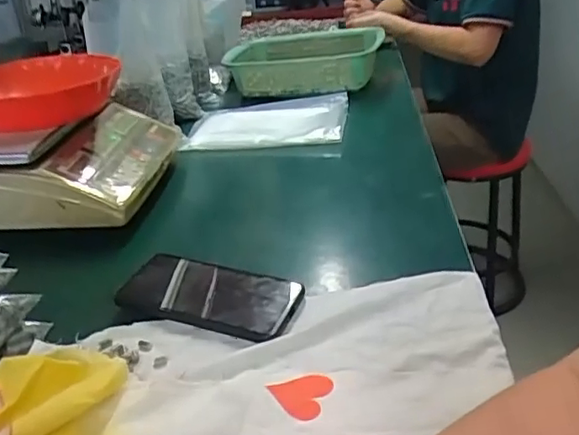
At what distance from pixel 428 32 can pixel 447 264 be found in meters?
0.802

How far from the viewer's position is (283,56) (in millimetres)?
1116

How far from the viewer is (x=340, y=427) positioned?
40.0 cm

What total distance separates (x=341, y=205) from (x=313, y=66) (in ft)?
1.526

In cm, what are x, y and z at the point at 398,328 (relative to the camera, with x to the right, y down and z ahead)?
(9.0, 9.2, 48.8)

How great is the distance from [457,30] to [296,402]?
3.321 ft

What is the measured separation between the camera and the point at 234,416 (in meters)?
0.406

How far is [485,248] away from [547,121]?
410 millimetres

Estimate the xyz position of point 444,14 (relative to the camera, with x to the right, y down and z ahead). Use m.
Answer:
(0.349, -0.457, 1.324)

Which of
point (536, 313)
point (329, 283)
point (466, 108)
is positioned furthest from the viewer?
point (536, 313)

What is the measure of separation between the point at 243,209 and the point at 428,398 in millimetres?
397

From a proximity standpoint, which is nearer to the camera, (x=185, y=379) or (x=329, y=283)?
(x=185, y=379)

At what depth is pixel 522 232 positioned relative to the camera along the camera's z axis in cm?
184.7

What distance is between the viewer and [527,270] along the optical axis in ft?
6.342

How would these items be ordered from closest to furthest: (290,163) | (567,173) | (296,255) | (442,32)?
(296,255), (290,163), (442,32), (567,173)

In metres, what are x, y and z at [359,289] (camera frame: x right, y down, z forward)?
(0.064, 0.065, 0.537)

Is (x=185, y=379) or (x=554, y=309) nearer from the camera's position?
(x=185, y=379)

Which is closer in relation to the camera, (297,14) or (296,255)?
(296,255)

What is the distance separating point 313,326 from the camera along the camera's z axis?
48.7 cm

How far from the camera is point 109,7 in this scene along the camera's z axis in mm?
845

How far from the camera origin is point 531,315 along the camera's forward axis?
6.608ft

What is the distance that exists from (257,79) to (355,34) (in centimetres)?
25.8

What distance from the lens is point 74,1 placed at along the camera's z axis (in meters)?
1.448
